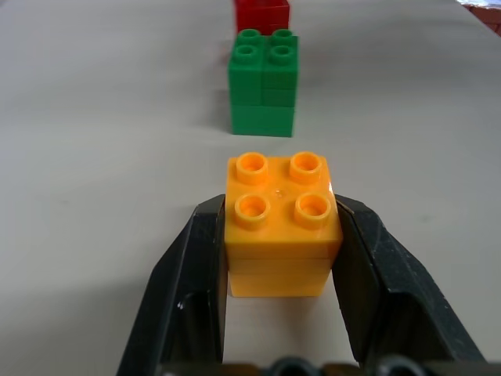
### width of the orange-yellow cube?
Approximately 0.030 metres.

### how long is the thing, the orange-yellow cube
Approximately 0.042 metres.

